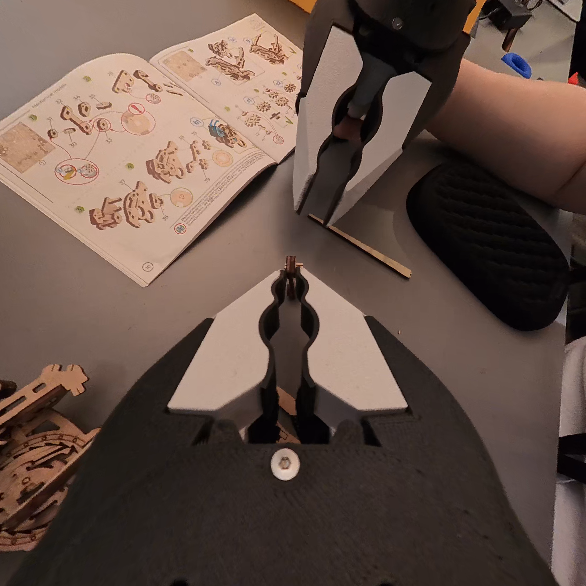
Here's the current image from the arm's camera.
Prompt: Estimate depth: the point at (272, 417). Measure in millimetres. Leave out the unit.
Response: 153

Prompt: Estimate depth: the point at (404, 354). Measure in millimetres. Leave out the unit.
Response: 79

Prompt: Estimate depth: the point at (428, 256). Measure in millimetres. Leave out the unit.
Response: 234

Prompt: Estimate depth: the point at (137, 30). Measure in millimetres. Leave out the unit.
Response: 222

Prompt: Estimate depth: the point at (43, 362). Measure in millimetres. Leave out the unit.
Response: 132

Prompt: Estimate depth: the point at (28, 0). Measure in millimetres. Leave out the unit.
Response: 200

